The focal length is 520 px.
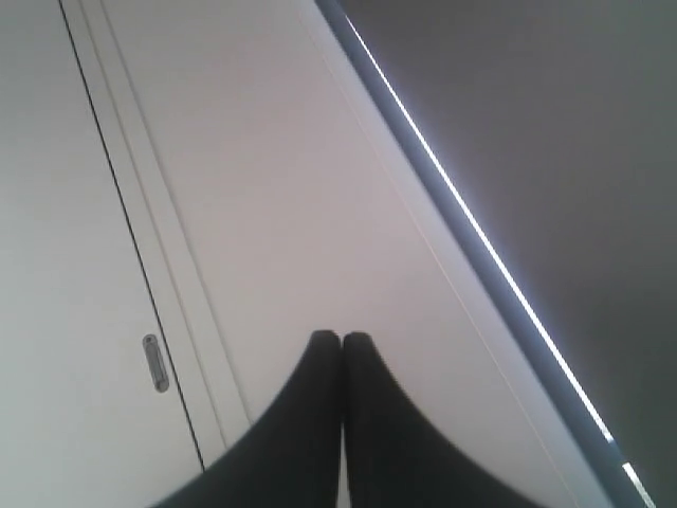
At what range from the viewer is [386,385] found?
0.091 m

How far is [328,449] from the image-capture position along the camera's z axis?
0.075 m

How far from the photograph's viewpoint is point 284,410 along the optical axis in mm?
82

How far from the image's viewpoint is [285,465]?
6.8 cm

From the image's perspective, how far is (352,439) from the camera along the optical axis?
0.279 feet

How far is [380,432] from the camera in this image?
0.077 metres

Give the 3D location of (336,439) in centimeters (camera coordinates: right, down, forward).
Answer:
(0.0, 3.5, 8.9)

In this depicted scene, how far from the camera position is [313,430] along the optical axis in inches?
3.05

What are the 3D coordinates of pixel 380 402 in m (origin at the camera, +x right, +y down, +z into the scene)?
(0.007, 0.028, 0.085)

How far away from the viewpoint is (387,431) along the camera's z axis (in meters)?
0.077

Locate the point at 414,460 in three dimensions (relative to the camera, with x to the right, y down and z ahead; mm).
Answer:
(10, 30, 69)

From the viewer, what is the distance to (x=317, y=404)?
85mm
